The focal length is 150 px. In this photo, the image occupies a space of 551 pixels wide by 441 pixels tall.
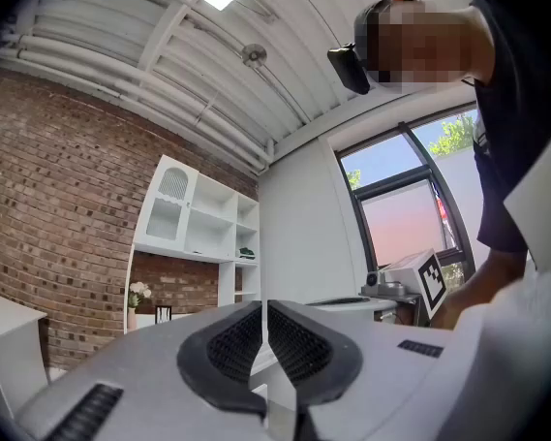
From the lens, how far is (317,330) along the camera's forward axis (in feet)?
0.215

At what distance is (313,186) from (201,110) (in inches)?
55.69

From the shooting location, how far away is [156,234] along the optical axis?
28.62 inches

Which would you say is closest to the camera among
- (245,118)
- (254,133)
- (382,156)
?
(382,156)

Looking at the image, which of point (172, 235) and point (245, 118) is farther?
point (245, 118)

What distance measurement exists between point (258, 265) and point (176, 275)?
71.9 centimetres

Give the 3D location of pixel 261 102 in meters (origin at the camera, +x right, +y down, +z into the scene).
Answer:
(-0.146, -1.448, 1.513)

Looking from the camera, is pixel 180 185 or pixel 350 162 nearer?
pixel 180 185

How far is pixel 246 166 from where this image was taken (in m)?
1.916

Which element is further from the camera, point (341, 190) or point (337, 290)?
point (341, 190)

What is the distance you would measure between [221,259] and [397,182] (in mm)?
1858

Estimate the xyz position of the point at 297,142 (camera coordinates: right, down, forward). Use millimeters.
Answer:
(309, -1051, 1856)

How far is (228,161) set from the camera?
186.8 cm

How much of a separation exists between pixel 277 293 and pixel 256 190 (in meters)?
1.490

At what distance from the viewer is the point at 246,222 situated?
1.593 m

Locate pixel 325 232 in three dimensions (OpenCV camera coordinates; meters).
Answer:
(0.484, 0.110, 1.370)

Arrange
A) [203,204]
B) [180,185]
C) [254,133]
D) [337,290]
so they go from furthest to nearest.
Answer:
1. [254,133]
2. [203,204]
3. [337,290]
4. [180,185]

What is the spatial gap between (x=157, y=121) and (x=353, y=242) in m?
2.324

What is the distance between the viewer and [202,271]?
1188mm

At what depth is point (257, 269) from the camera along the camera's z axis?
4.297 feet

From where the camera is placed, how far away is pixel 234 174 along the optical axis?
1930 millimetres

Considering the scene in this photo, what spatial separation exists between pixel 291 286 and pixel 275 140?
1986 mm

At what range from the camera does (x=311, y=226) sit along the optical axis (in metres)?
1.479
